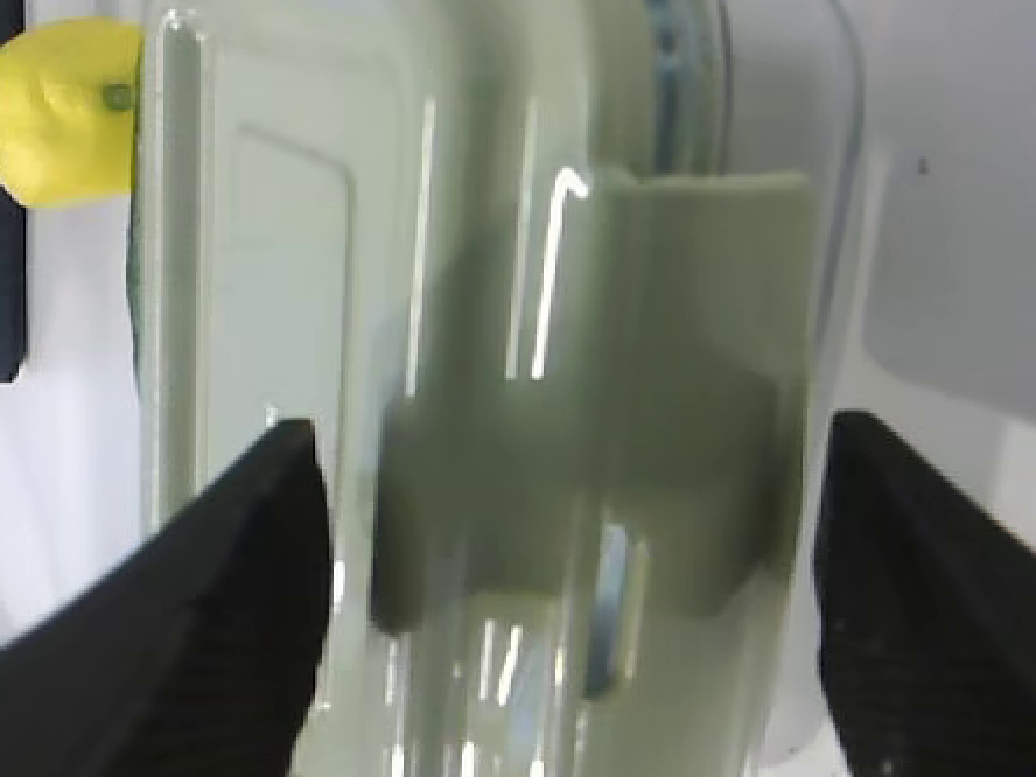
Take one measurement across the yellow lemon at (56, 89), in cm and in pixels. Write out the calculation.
Physical span: about 4.4 cm
Endpoints: (56, 24), (56, 204)
Apparent span = 204 - 24 = 180 px
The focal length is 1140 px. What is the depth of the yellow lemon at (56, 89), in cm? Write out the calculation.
Distance = focal length * physical span / apparent span = 1140 * 4.4 / 180 = 27.9 cm
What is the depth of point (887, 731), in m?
0.096
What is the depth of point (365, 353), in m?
0.121
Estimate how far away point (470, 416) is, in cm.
11.0
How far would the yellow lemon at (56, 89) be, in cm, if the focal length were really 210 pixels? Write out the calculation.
Distance = focal length * physical span / apparent span = 210 * 4.4 / 180 = 5.1 cm
